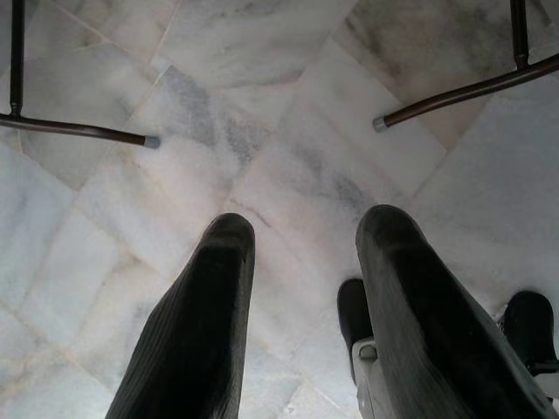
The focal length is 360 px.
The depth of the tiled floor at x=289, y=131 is 70.9 centimeters.
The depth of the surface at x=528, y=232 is 63.4 centimeters.
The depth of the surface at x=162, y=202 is 73.5 centimeters.
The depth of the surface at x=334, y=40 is 71.1 centimeters.
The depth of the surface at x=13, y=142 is 81.4 centimeters.
